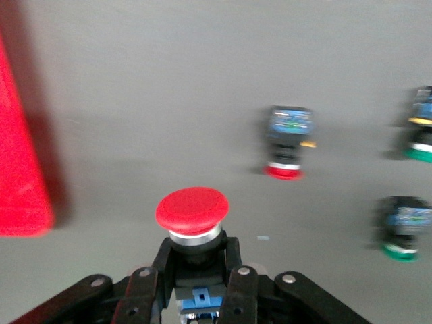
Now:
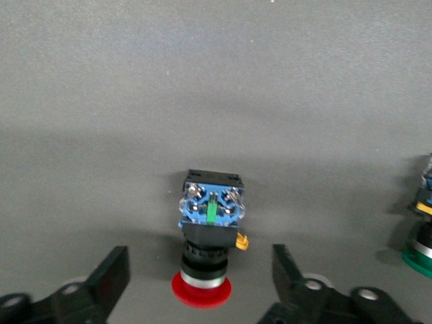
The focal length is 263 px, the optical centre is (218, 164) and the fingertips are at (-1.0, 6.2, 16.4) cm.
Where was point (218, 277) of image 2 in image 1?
[296, 163]
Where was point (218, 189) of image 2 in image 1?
[296, 113]
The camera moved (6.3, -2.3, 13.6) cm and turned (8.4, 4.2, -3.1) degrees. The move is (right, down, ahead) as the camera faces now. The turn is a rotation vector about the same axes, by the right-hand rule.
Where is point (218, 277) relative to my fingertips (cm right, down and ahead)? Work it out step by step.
In image 1: (296, 163)
Lens distortion: small
Corrected for the turn = (296, 163) rotated by (-8.4, -4.2, 3.1) degrees = (275, 205)
Shift in y = 205 - 277 = -72 px
Pixels from centre = 205 - 164 = 41 px
Depth = (focal length · move down - pixels from centre · move ahead) / shift = (263 · (-2.3) - 41 · 13.6) / (-72) = (-604.9 - 557.6) / (-72) = -1162.5 / (-72) = 16.1 cm
Right of the camera = (x - centre x) · depth / focal length = (218 - 218) · 16.1 / 263 = 0.0 cm
Down from the camera = (y - centre y) · depth / focal length = (277 - 164) · 16.1 / 263 = 6.9 cm
From the fingertips = (right, down, depth) - fingertips = (0.0, 6.9, 16.1) - (-1.0, 6.2, 16.4) = (1.0, 0.7, -0.3) cm
Between the fingers? yes
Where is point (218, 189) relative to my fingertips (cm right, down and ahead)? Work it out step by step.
In image 1: (296, 113)
Lens distortion: small
Corrected for the turn = (296, 113) rotated by (-8.4, -4.2, 3.1) degrees = (276, 156)
Shift in x = 276 - 218 = 58 px
Pixels from centre = 276 - 218 = 58 px
Depth = (focal length · move right - pixels from centre · move ahead) / shift = (263 · 6.3 - 58 · 13.6) / 58 = (1656.9 - 788.8) / 58 = 868.1 / 58 = 15.0 cm
Right of the camera = (x - centre x) · depth / focal length = (218 - 218) · 15.0 / 263 = 0.0 cm
Down from the camera = (y - centre y) · depth / focal length = (189 - 164) · 15.0 / 263 = 1.4 cm
From the fingertips = (right, down, depth) - fingertips = (0.0, 1.4, 15.0) - (-1.0, 6.2, 16.4) = (1.0, -4.8, -1.4) cm
Between the fingers? no
